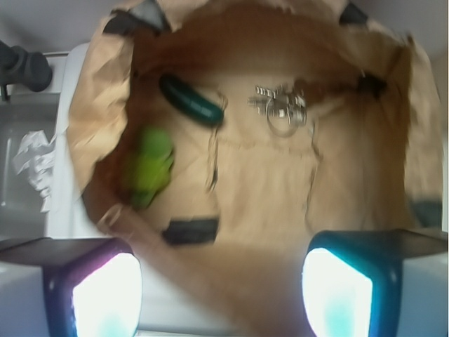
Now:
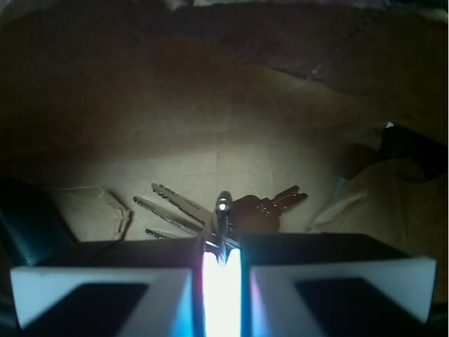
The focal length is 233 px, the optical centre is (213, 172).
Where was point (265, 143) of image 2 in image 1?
[298, 76]
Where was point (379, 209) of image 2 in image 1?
[351, 118]
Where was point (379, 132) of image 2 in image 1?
[357, 78]
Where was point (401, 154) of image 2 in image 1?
[367, 90]
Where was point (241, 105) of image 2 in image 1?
[290, 54]
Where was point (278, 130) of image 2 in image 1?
[306, 71]
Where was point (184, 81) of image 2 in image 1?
[267, 38]
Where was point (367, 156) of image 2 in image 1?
[349, 90]
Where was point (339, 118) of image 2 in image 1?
[338, 68]
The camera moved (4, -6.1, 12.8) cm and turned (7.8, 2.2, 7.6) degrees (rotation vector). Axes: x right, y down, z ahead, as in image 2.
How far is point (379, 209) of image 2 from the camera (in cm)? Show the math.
In image 1: (351, 118)
Lens distortion: too large to triangulate
Depth ~ 11.7 cm
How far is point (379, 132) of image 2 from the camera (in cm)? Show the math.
In image 1: (357, 78)
Lens distortion: too large to triangulate
Depth ~ 11.5 cm
